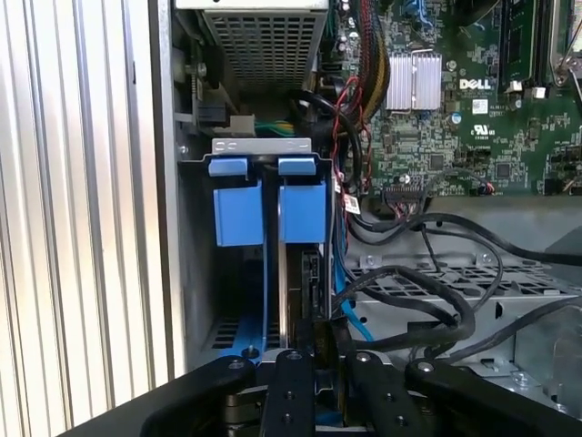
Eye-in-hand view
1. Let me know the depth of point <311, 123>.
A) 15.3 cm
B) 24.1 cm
B) 24.1 cm
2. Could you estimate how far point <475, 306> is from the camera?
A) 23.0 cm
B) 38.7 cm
A) 23.0 cm
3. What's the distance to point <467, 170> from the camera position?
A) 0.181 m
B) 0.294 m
B) 0.294 m
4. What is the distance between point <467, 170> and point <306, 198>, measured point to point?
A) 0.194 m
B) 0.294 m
A) 0.194 m
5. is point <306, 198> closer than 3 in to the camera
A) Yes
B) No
B) No
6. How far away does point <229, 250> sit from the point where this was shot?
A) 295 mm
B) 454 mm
A) 295 mm
